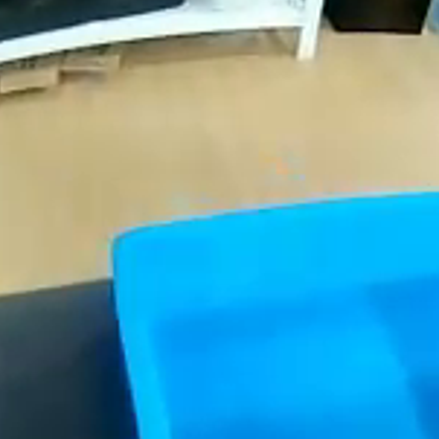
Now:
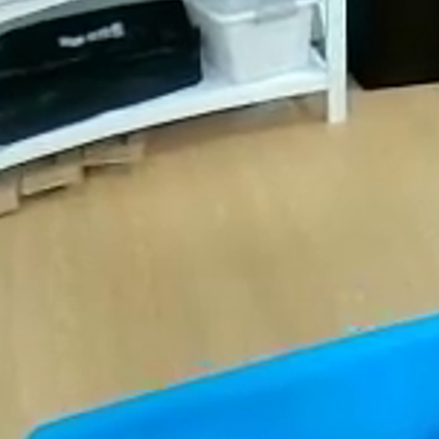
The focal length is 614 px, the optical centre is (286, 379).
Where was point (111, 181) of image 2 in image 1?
[85, 88]
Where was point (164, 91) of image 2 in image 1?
[147, 9]
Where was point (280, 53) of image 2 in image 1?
out of view
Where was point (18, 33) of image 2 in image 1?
out of view
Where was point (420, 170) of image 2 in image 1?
[376, 111]
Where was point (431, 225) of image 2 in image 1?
[380, 163]
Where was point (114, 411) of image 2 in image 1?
[175, 228]
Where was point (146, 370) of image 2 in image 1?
[103, 264]
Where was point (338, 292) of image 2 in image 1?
hidden
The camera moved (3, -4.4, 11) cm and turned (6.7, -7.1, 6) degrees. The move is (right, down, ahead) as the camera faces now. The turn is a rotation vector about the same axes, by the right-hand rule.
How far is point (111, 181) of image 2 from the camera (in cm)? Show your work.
Match in image 1: (85, 88)
Lens distortion: too large to triangulate
Estimated depth ≈ 151.4 cm
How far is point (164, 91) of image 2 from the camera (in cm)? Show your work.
Match in image 1: (147, 9)
Lens distortion: too large to triangulate
Estimated depth ≈ 144.5 cm
